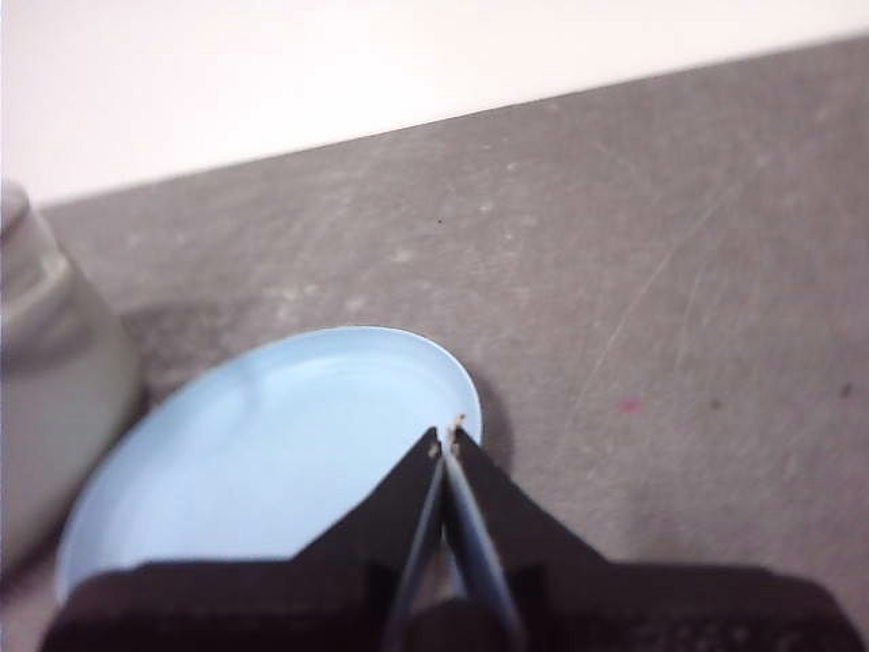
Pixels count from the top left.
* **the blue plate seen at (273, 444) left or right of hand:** Left
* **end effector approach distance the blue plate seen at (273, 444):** 17.0 centimeters
